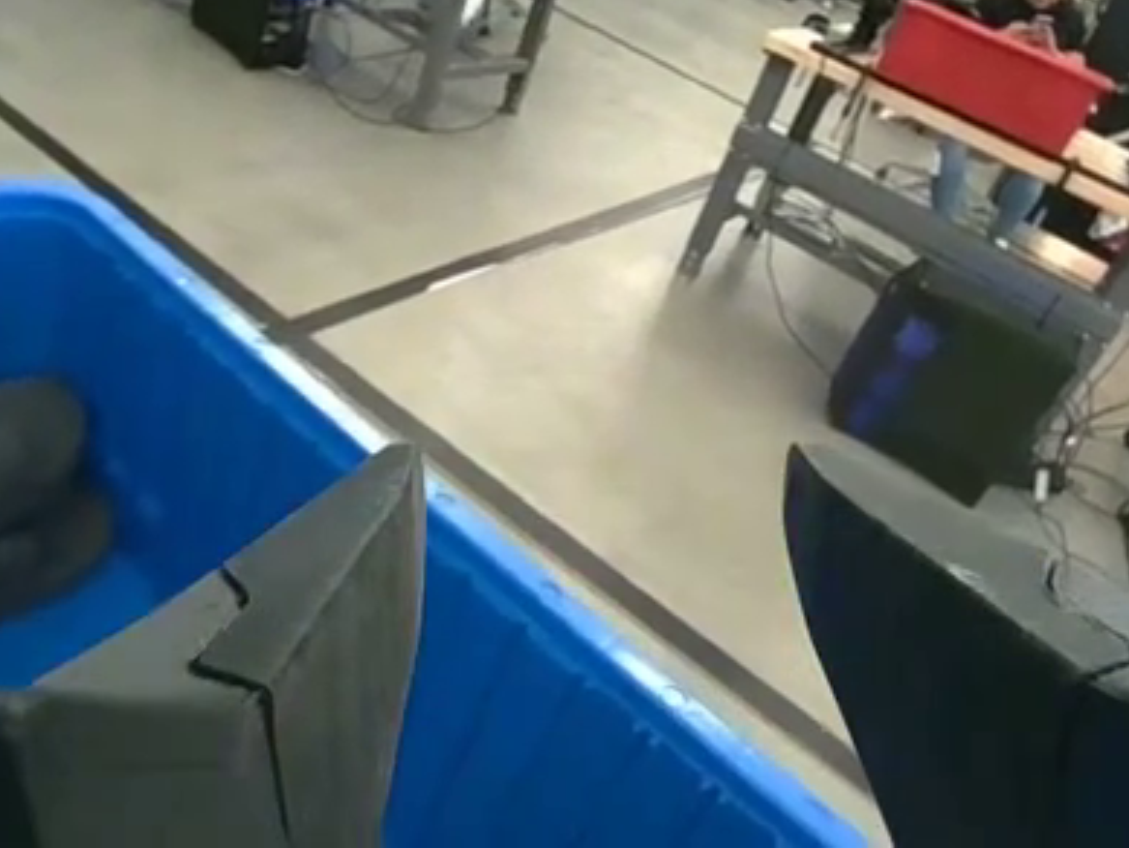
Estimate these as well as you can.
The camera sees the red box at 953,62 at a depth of 8 feet.
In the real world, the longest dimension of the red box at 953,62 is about 2 feet.
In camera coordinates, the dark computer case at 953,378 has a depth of 8 feet.
